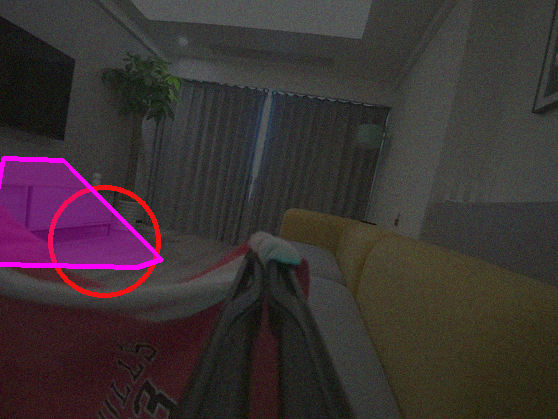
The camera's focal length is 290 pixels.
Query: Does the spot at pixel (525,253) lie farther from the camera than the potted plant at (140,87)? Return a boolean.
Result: False
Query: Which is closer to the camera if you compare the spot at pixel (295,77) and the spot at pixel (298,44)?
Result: The spot at pixel (298,44).
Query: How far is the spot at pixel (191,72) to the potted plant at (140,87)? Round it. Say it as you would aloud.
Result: One hundred one centimetres.
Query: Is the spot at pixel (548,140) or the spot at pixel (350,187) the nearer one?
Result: The spot at pixel (548,140).
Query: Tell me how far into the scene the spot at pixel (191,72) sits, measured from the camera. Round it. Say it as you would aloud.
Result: Three hundred eighty-three centimetres.
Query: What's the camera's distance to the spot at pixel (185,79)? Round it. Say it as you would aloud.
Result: Three hundred eighty-three centimetres.
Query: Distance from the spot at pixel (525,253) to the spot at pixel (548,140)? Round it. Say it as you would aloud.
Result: Seventy centimetres.
